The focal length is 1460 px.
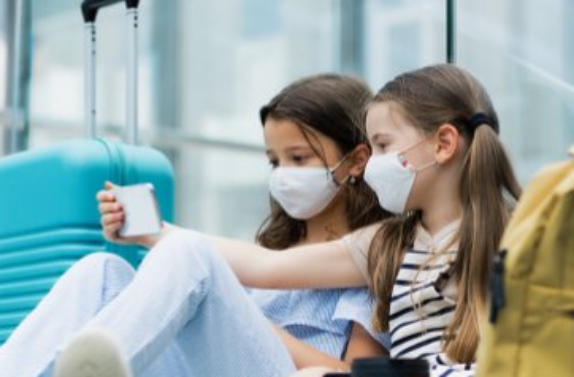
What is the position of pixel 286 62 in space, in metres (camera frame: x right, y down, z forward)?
(0.00, -0.33, 3.82)

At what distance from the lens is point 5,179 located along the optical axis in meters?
3.07

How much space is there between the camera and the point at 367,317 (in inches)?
88.0

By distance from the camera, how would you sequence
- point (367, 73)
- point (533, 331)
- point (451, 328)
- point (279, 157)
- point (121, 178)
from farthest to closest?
point (367, 73) > point (121, 178) > point (279, 157) > point (451, 328) > point (533, 331)

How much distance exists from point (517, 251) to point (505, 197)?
55 centimetres

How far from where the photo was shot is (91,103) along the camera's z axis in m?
3.04

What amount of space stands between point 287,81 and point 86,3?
2.94 ft

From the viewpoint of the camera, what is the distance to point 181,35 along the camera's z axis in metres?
4.07

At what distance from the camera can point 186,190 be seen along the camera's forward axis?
422 centimetres

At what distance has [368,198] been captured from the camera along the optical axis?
2432 millimetres

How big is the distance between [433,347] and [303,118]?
522 millimetres

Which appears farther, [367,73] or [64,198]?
[367,73]

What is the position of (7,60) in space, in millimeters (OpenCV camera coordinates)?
(-1215, -556, 6408)

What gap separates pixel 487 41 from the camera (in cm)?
297

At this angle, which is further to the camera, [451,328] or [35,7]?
[35,7]

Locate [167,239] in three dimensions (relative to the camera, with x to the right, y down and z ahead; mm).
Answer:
(-154, 66, 1887)

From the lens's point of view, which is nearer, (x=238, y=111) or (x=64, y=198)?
(x=64, y=198)

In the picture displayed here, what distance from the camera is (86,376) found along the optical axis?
149 centimetres

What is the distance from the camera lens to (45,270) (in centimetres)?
295

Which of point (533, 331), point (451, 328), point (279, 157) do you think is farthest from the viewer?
point (279, 157)

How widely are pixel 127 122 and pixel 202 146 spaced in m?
1.22

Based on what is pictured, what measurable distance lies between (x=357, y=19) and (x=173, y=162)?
2.75ft

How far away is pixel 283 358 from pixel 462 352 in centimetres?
25
